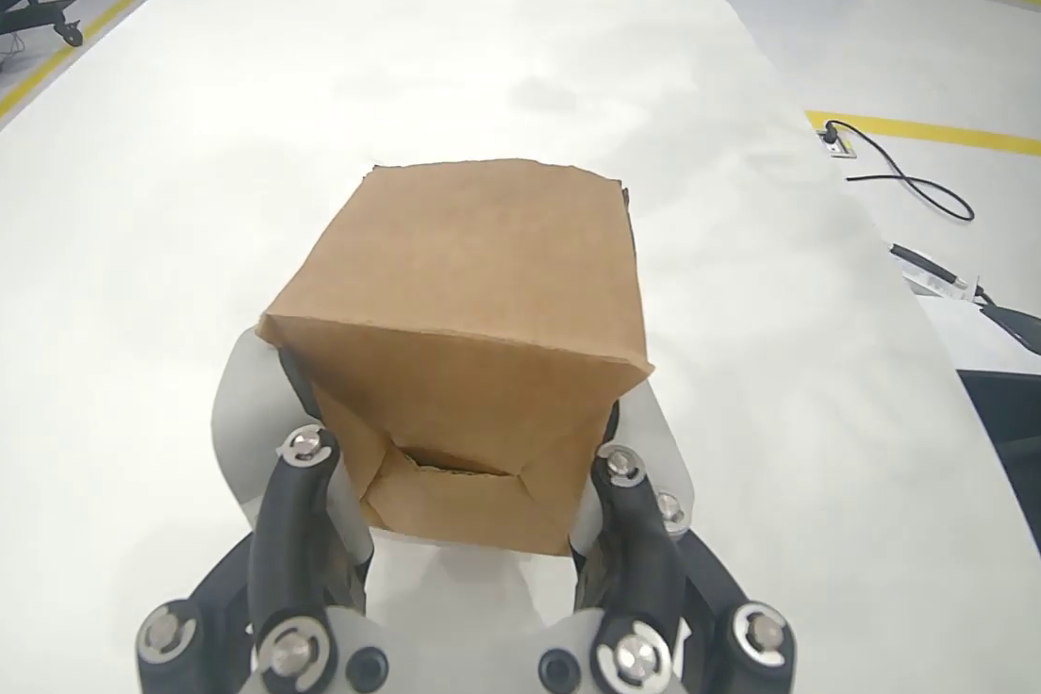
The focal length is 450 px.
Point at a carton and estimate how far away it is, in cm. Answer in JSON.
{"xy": [467, 301], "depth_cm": 9.1}
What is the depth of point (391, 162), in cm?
28.2
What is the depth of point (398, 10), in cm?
40.6
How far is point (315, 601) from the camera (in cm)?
6.6
